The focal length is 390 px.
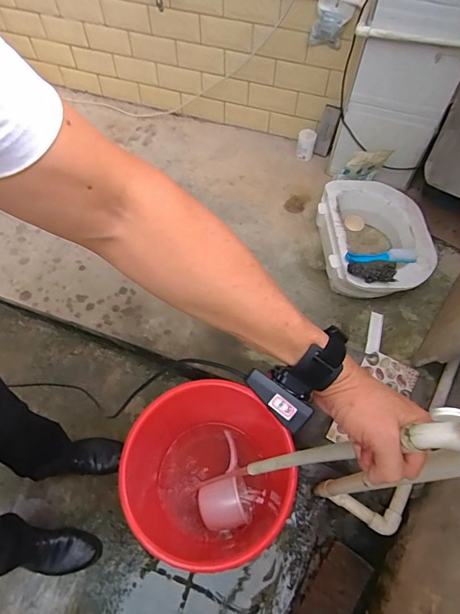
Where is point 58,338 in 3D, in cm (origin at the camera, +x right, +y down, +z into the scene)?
(-58.6, 10.9, 132.2)

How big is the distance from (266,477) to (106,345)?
678 millimetres

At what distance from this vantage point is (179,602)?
3.195 feet

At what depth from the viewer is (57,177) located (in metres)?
0.236

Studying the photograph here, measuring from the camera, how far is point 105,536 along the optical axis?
1045 millimetres

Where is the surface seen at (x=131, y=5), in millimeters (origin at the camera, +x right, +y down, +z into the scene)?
(-372, -1137, 1460)

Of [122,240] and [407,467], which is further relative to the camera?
[407,467]

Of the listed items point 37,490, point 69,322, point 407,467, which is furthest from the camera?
point 69,322

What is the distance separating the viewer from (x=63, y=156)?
0.235 meters

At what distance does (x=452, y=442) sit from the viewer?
0.953ft

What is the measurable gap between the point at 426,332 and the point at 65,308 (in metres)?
1.191

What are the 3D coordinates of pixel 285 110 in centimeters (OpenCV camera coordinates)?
(23.3, -82.8, 163.2)

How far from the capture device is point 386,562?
3.018 ft

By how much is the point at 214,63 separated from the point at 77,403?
1.399 m

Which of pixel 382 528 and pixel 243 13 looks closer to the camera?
pixel 382 528

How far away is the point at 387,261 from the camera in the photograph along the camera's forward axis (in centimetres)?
121.4

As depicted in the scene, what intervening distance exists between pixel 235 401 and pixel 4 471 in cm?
69.3

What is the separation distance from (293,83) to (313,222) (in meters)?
0.565

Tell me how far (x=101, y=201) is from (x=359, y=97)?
1.383 m

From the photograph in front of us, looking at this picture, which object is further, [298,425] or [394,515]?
[394,515]

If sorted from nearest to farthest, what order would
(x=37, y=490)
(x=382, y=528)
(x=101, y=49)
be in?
(x=382, y=528) < (x=37, y=490) < (x=101, y=49)

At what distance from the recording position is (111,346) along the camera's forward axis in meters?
1.318

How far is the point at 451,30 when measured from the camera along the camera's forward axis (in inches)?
44.03
